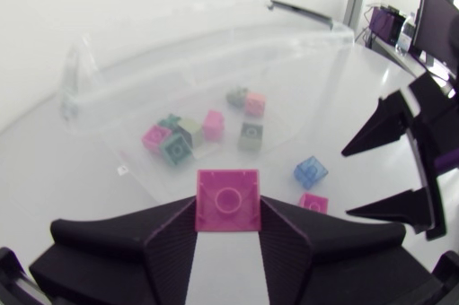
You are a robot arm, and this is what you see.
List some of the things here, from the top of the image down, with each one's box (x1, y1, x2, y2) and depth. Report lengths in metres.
- teal toy block: [226, 87, 248, 109], 0.147 m
- blue translucent toy block: [294, 156, 328, 189], 0.236 m

